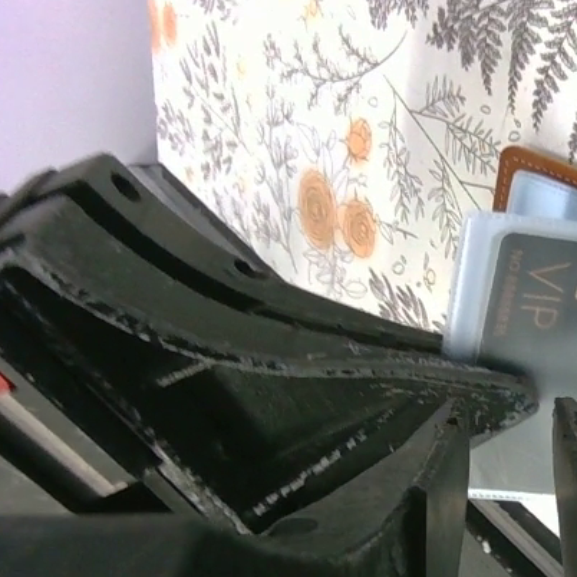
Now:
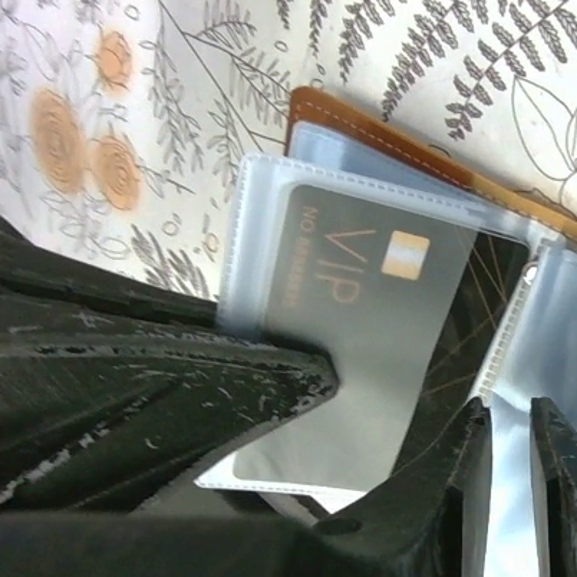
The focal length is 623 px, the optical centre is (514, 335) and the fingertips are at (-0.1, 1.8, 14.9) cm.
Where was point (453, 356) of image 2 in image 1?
out of view
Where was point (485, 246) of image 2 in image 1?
out of view
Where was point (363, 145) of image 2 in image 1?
[556, 187]
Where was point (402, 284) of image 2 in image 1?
out of view
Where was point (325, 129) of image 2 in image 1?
[526, 179]
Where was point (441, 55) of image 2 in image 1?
out of view
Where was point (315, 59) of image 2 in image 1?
[512, 116]
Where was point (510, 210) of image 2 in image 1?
out of view
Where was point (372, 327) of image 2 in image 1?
[567, 349]
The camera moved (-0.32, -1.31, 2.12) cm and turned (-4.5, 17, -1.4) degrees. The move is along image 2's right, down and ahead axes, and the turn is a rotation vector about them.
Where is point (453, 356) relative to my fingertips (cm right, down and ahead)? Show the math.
Same point in image 1: out of view, so can't triangulate
Estimated depth ≈ 15.3 cm
Right of the camera = (x − centre x) × depth ÷ focal length = (453 − 514) × 15.3 ÷ 623 = -1.5 cm
Down from the camera = (y − centre y) × depth ÷ focal length = (356 − 335) × 15.3 ÷ 623 = 0.5 cm
Offset = (right, down, depth) − fingertips = (-1.5, 0.5, 15.3) − (-0.1, 1.8, 14.9) = (-1.4, -1.3, 0.4) cm
Between the fingers? maybe
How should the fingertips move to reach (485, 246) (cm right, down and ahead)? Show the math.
Same point in image 1: out of view, so can't triangulate
Estimated depth ≈ 13.9 cm
Right of the camera = (x − centre x) × depth ÷ focal length = (485 − 514) × 13.9 ÷ 623 = -0.6 cm
Down from the camera = (y − centre y) × depth ÷ focal length = (246 − 335) × 13.9 ÷ 623 = -2.0 cm
Offset = (right, down, depth) − fingertips = (-0.6, -2.0, 13.9) − (-0.1, 1.8, 14.9) = (-0.5, -3.8, -1.0) cm
Between the fingers? no
